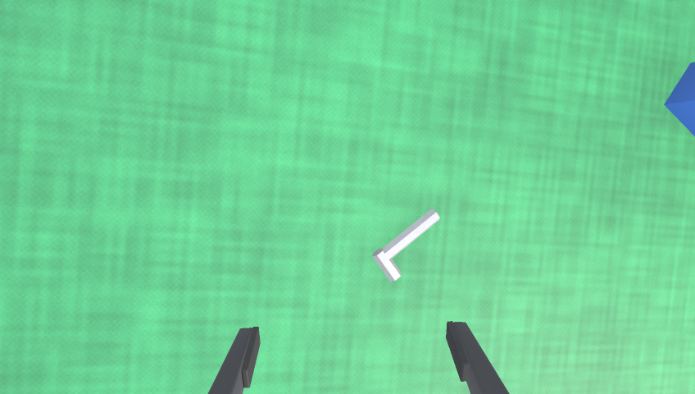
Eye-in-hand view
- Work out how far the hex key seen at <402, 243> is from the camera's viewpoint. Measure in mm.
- The depth is 215 millimeters.
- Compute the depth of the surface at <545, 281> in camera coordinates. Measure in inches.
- The camera is 9.6 inches from the surface at <545, 281>.
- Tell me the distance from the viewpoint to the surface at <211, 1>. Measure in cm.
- Close to 19.3 centimeters.
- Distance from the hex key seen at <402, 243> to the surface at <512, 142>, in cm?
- Straight line: 7.9 centimeters.
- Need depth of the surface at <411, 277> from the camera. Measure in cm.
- I'd estimate 22.4 centimeters.
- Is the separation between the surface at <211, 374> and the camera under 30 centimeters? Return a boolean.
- true
